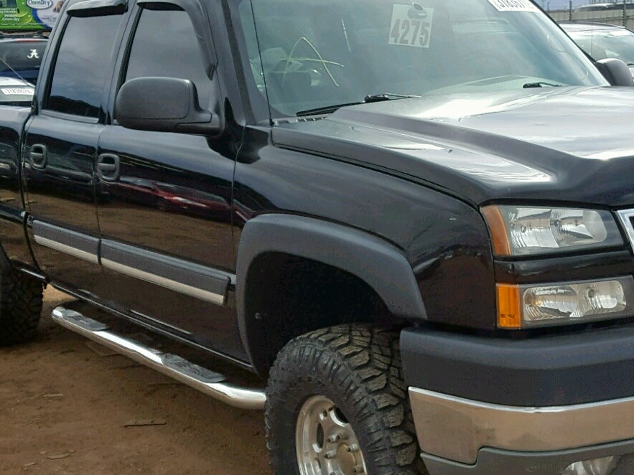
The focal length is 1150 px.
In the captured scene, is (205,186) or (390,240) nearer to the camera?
(390,240)

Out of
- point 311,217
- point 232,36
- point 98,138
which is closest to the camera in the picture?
point 311,217

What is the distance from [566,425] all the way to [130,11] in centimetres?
303

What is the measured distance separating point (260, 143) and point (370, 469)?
1249 mm

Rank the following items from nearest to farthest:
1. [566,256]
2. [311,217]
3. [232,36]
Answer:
[566,256], [311,217], [232,36]

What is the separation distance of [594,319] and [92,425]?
3312 millimetres

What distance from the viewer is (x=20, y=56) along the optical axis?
20769 millimetres

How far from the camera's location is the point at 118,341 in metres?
5.33

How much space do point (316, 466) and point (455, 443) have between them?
0.85 meters

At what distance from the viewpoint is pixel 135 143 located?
4.81 m

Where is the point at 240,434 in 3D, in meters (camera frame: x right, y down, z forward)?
(-0.36, 0.93, 5.39)

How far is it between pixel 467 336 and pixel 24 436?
3.15 meters

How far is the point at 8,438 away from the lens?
18.2ft

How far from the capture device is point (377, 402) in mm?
3354

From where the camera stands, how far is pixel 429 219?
10.4 ft

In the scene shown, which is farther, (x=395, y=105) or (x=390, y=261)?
(x=395, y=105)

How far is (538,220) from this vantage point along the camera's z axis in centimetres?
303

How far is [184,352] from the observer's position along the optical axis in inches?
221

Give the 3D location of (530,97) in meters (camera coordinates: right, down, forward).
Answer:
(0.80, -0.52, 4.25)

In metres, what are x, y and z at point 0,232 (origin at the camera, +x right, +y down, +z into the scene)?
(-1.74, -0.02, 6.50)

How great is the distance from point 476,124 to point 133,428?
108 inches

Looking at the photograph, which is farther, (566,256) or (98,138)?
(98,138)

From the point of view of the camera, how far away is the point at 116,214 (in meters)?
4.97
